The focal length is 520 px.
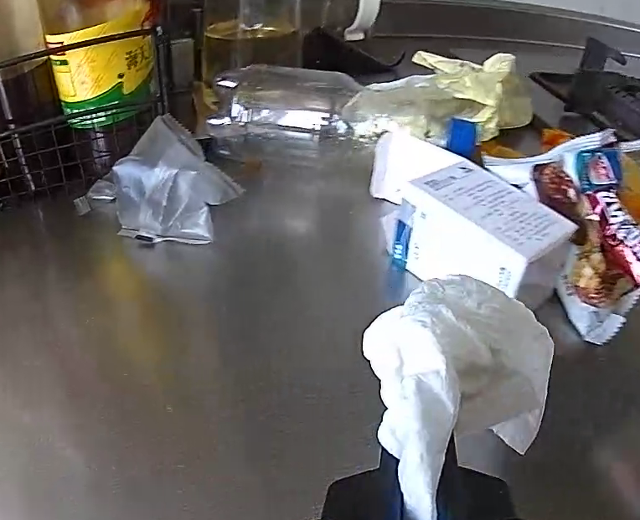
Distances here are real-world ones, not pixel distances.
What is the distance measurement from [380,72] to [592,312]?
1.088 ft

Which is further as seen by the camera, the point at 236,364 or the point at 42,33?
the point at 42,33

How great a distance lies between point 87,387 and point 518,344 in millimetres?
167

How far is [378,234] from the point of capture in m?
0.271

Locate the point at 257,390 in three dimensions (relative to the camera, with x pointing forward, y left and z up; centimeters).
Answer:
(19.6, 2.5, -5.0)

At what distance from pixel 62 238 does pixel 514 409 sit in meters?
0.252

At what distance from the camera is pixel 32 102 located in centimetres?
27.2

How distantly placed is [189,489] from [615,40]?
795 mm

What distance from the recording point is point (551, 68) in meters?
0.498

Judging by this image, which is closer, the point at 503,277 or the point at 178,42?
the point at 503,277

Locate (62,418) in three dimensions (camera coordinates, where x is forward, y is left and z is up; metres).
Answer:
(0.183, 0.107, -0.060)

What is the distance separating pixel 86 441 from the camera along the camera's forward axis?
6.91 inches

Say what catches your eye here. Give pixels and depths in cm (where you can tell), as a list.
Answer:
- steel counter (85, 369): 20.1 cm
- crumpled white tissue (461, 352)
- wire rack (26, 135)
- grey foil scrap (164, 185): 24.9 cm

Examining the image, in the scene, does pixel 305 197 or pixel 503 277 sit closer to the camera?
pixel 503 277

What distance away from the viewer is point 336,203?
0.293 meters

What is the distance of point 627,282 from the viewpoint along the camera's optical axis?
21.8 centimetres

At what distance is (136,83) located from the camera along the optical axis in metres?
0.281

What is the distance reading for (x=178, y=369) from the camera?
0.665ft
